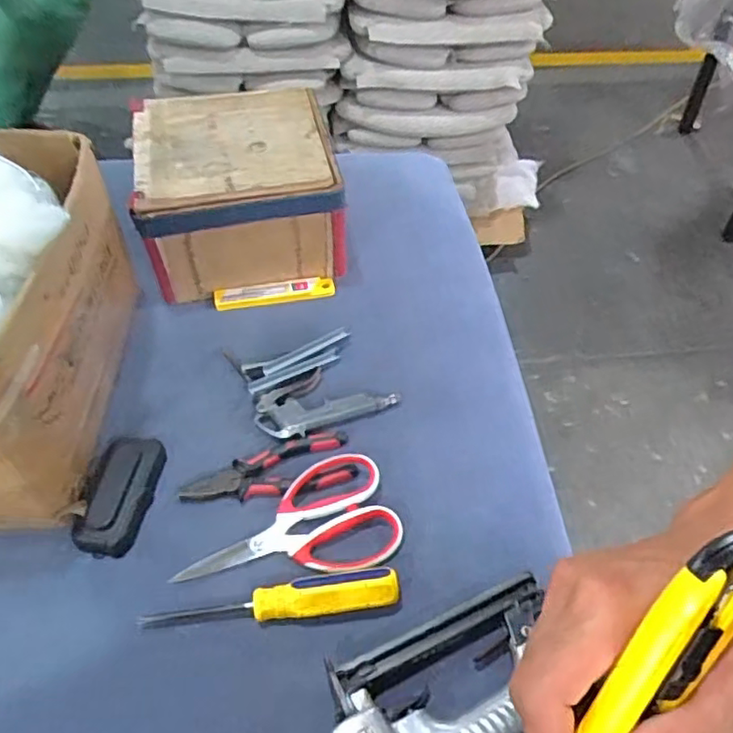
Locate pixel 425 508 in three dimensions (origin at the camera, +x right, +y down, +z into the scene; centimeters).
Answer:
(5.3, 12.5, 57.2)

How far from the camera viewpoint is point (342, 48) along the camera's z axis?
1456 millimetres

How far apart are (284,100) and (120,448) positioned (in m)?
0.451

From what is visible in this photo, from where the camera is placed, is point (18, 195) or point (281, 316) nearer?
point (18, 195)

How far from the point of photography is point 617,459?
58.47 inches

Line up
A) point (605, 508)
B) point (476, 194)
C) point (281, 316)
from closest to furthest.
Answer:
1. point (281, 316)
2. point (605, 508)
3. point (476, 194)

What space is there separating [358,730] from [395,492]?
0.199 meters

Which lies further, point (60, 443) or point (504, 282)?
point (504, 282)

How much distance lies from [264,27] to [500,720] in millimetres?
1391

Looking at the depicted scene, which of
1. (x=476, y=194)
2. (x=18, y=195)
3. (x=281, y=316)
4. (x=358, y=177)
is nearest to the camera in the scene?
(x=18, y=195)

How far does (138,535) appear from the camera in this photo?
0.549 metres

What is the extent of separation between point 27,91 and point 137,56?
17.86 inches

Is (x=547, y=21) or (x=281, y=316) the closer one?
(x=281, y=316)

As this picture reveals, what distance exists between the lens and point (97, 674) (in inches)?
19.22

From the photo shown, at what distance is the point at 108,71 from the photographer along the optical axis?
8.071ft

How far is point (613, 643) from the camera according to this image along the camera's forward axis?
235mm

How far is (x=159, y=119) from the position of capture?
0.734 m

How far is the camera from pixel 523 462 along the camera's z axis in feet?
2.021

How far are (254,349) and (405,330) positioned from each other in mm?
164

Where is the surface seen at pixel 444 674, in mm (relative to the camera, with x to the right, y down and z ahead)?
(59, 232, 487)

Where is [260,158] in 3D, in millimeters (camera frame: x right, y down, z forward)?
(-114, -223, 695)

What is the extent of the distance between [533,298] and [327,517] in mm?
1380

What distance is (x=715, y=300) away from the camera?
1837mm
